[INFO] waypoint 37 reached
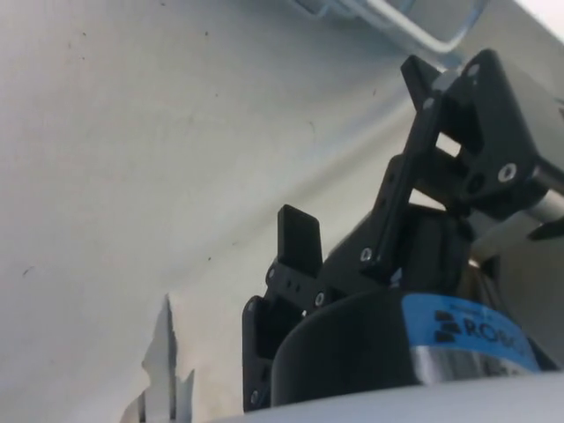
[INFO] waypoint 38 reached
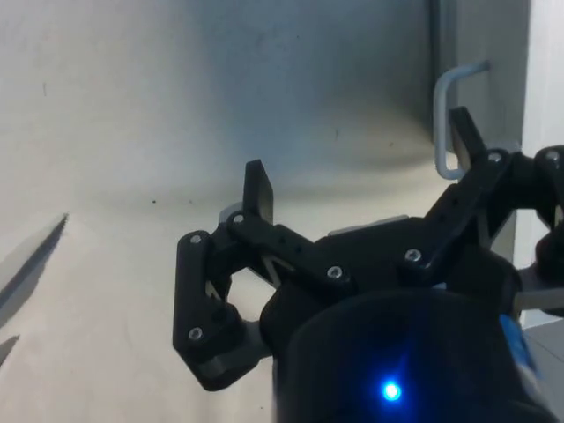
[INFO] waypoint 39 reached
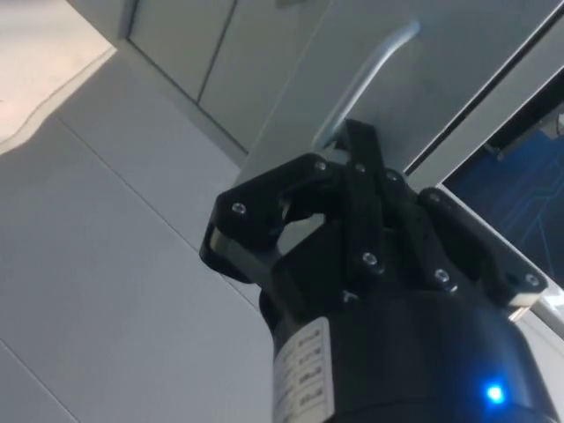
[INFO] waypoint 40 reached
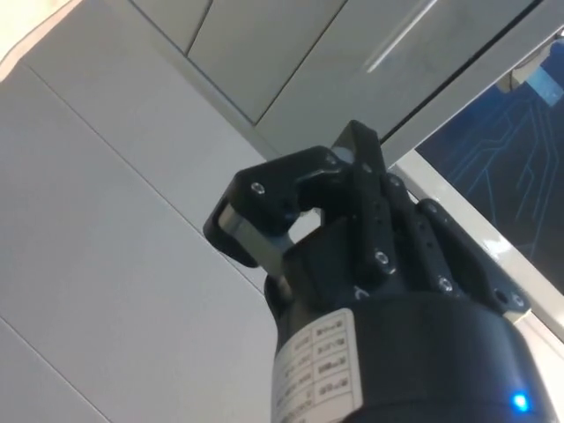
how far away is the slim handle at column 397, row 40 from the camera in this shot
Somewhere near 31.4 centimetres.

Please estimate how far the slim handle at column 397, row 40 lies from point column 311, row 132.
Approximately 10.1 centimetres.

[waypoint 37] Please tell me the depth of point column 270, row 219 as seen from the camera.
Roughly 62.5 centimetres.

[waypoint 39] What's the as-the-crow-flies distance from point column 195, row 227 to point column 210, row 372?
It comes to 29.8 centimetres.

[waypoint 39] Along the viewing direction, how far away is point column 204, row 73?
It's roughly 39.2 centimetres from the lens.

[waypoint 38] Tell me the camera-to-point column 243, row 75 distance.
I'd say 45.8 centimetres.

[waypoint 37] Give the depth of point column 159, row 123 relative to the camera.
Roughly 55.3 centimetres.

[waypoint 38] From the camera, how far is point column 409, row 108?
Roughly 56.7 centimetres from the viewpoint.

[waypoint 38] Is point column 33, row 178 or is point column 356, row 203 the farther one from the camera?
It would be point column 356, row 203.

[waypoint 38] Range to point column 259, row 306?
58.6 centimetres, roughly.

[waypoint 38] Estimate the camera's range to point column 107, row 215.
Close to 45.2 centimetres.

